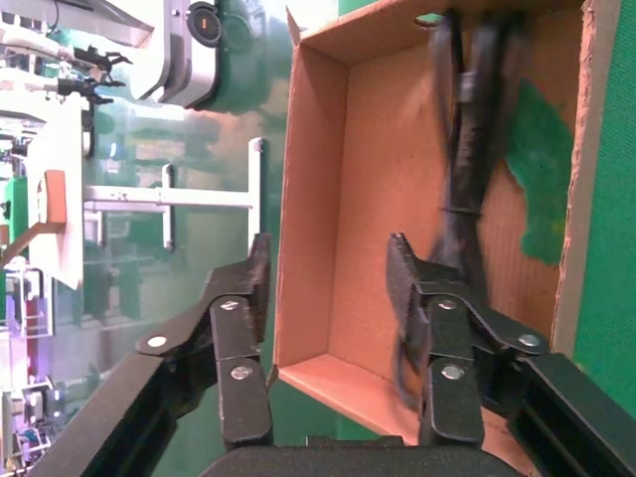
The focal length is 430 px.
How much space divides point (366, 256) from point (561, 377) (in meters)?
0.25

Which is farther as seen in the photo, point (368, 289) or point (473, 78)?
point (368, 289)

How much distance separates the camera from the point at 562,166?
235mm

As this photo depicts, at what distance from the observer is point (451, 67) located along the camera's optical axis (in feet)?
0.84

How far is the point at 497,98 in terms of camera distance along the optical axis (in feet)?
0.80

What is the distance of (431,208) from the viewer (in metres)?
0.30

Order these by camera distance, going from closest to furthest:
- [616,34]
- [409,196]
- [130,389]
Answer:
1. [130,389]
2. [616,34]
3. [409,196]

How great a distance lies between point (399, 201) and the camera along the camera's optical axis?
1.053 feet

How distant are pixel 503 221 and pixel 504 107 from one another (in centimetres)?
6.5

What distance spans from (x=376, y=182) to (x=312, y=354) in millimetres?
153

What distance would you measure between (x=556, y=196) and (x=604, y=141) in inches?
1.39

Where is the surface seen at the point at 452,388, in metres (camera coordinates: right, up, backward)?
(0.028, -0.032, -0.092)

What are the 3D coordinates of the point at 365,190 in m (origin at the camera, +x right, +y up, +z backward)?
(0.037, 0.038, -0.346)

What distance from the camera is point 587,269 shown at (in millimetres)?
223

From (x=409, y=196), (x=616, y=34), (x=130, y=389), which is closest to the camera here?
(x=130, y=389)

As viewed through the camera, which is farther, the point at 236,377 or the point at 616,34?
the point at 616,34

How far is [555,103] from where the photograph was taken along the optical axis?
0.24 meters

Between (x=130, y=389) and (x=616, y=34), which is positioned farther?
(x=616, y=34)

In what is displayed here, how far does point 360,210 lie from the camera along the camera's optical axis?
0.35m

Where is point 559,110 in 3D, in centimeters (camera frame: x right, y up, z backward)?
(13.0, 6.9, -23.6)

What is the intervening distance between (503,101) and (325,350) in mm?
239

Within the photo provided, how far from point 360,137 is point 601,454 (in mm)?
293

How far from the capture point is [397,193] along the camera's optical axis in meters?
0.32
